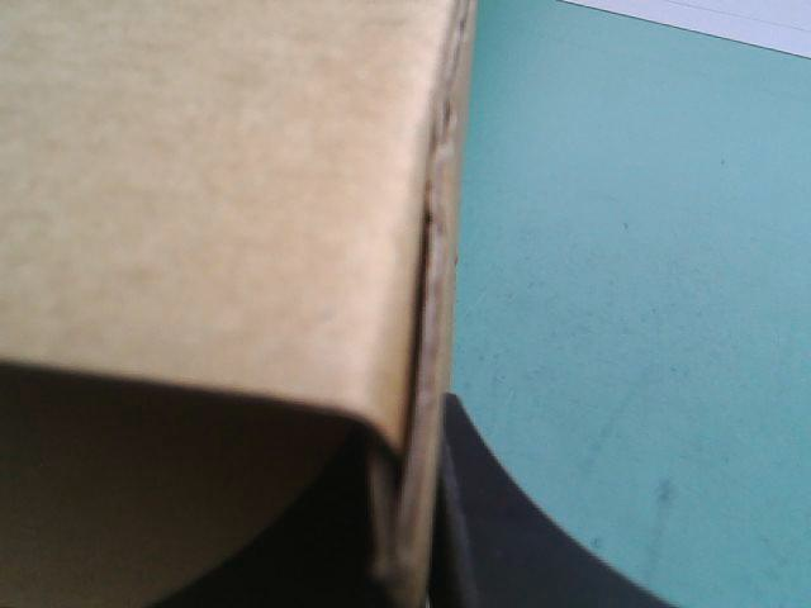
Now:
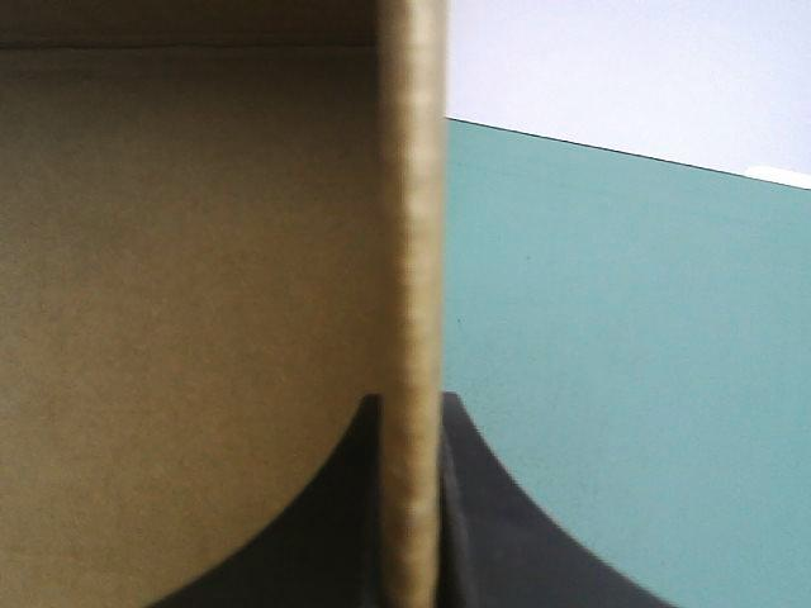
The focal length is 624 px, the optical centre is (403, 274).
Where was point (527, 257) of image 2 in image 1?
[707, 157]
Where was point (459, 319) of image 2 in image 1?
[611, 219]
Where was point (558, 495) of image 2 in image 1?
[801, 481]
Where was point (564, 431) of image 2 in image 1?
[796, 384]
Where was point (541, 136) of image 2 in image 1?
[708, 35]
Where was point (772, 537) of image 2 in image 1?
out of view
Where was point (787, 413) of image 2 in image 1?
out of view
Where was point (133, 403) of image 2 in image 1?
out of view
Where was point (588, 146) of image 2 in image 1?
[773, 51]
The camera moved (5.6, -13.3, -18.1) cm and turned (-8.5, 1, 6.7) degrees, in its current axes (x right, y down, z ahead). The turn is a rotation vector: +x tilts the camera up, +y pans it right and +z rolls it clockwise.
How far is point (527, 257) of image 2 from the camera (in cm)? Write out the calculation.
Match in image 1: (707, 157)
Lens distortion: small
With the camera's turn undone = (707, 157) rotated by (8.5, -1, -6.7) degrees = (685, 23)
Shift in y = 23 - 257 = -234 px
Pixels from centre = 23 - 274 = -251 px
Depth = (focal length * move down - pixels from centre * move ahead) / shift = (624 * (-13.3) - (-251) * (-18.1)) / (-234) = (-8299.2 - 4543.1) / (-234) = -12842.3 / (-234) = 54.9 cm
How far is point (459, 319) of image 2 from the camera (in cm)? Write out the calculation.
Match in image 1: (611, 219)
Lens distortion: small
With the camera's turn undone = (611, 219) rotated by (8.5, -1, -6.7) degrees = (591, 100)
Shift in y = 100 - 319 = -219 px
Pixels from centre = 100 - 274 = -174 px
Depth = (focal length * move down - pixels from centre * move ahead) / shift = (624 * (-13.3) - (-174) * (-18.1)) / (-219) = (-8299.2 - 3149.4) / (-219) = -11448.6 / (-219) = 52.3 cm
